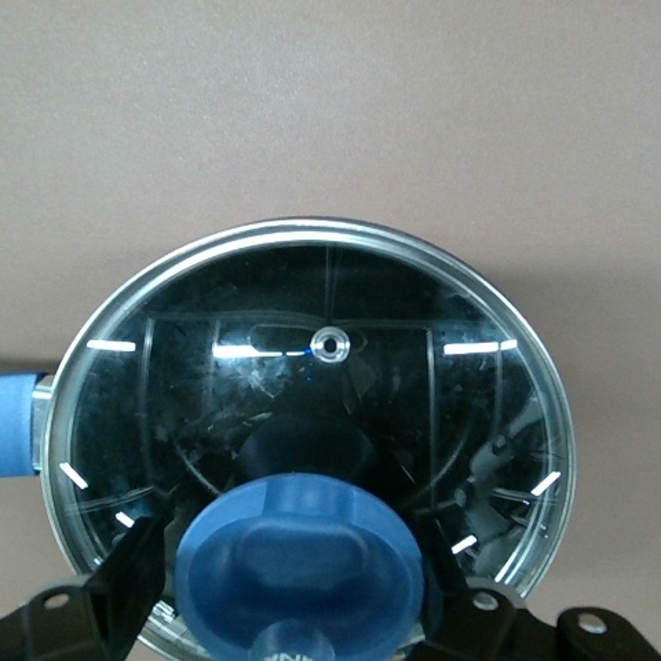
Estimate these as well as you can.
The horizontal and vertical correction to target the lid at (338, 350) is 1 cm right and 6 cm up.
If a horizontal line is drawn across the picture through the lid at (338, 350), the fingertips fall below it.
